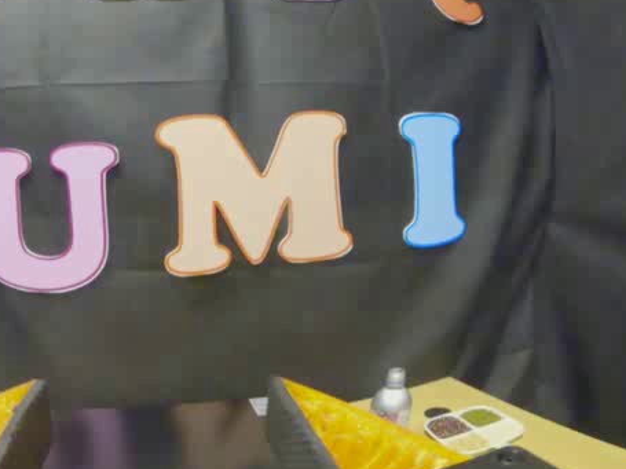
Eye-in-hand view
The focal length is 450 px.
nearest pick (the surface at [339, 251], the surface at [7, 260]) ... The surface at [7, 260].
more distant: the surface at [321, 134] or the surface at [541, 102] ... The surface at [541, 102].
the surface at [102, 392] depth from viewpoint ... 0.72 meters.
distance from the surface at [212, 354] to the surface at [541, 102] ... 1.05 meters.
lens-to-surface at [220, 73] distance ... 0.77 meters.
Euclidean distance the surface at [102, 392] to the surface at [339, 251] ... 0.54 meters.
